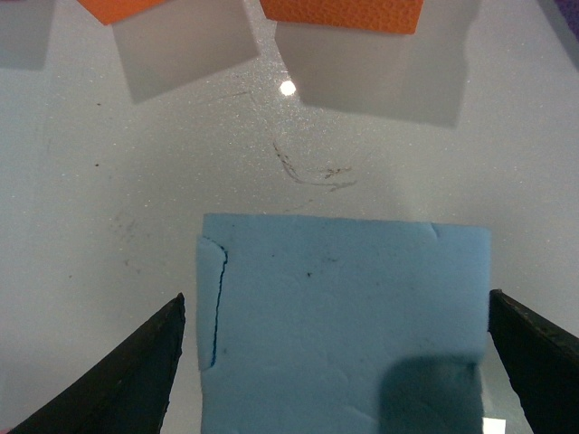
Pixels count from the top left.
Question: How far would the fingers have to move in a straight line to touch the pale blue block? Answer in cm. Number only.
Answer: 2.8

